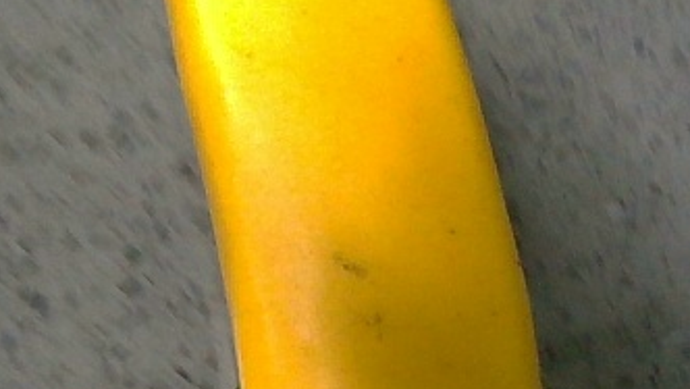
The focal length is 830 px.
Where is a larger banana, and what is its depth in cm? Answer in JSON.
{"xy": [377, 294], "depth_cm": 7.8}
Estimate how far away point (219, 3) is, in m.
0.085
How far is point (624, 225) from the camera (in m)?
0.147
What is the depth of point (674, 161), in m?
0.152
